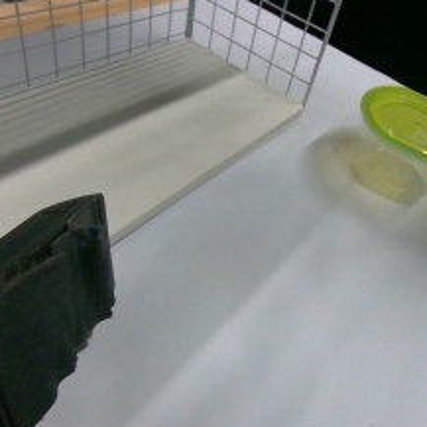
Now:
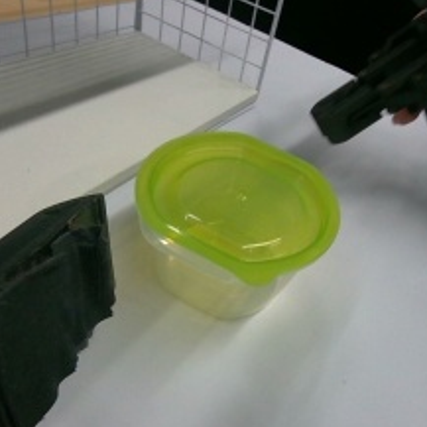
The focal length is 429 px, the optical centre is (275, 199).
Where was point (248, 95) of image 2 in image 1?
[294, 111]
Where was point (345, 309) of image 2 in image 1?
[372, 355]
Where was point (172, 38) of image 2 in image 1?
[221, 47]
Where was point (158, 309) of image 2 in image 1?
[190, 345]
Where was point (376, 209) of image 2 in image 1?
[414, 244]
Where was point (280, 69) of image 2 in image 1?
[330, 80]
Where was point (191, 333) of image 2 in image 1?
[220, 371]
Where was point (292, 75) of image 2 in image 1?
[339, 88]
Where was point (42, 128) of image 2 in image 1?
[92, 148]
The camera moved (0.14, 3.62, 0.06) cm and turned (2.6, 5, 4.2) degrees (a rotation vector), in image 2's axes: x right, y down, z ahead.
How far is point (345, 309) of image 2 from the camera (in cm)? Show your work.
Same point in image 1: (372, 355)
Lens distortion: small
Without the rotation = (372, 355) rotated by (-2.6, -5, -4.2) degrees = (346, 368)
Shift in y = 368 - 309 = 59 px
Pixels from centre = 368 - 199 = 169 px
Depth = (focal length × move down - pixels from centre × move ahead) / shift = (429 × 3.62 - 169 × 0.06) / 59 = (1552.98 - 10.14) / 59 = 1542.84 / 59 = 26.1 cm
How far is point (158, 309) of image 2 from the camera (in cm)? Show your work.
Same point in image 1: (190, 345)
Lens distortion: small
Without the rotation = (190, 345) rotated by (-2.6, -5, -4.2) degrees = (161, 378)
Shift in y = 378 - 309 = 69 px
Pixels from centre = 378 - 199 = 179 px
Depth = (focal length × move down - pixels from centre × move ahead) / shift = (429 × 3.62 - 179 × 0.06) / 69 = (1552.98 - 10.74) / 69 = 1542.24 / 69 = 22.4 cm
